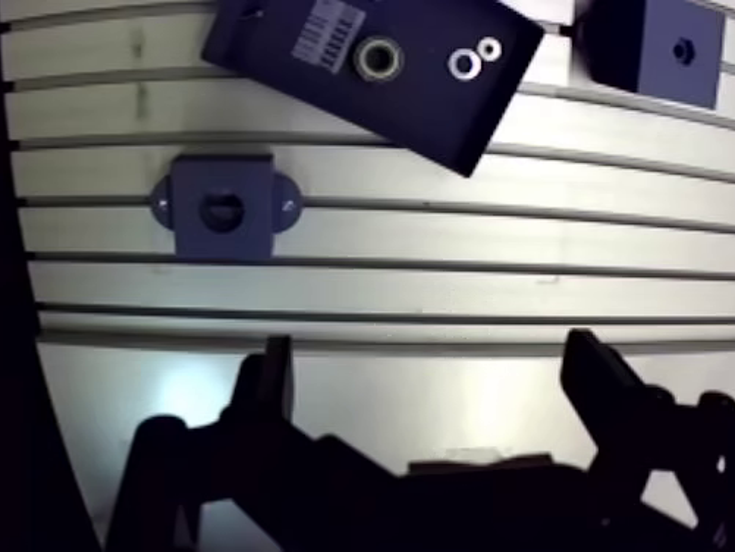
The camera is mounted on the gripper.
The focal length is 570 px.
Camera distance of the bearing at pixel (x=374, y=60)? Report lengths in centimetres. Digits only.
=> 38.1
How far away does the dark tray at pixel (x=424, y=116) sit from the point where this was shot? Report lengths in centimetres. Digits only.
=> 40.3
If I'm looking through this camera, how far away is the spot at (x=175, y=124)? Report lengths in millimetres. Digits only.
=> 397
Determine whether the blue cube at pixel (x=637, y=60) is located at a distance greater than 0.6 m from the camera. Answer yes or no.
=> no
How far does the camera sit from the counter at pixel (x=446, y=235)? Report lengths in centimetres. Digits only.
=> 45.0
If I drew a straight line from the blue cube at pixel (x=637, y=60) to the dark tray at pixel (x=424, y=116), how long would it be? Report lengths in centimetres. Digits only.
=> 16.2
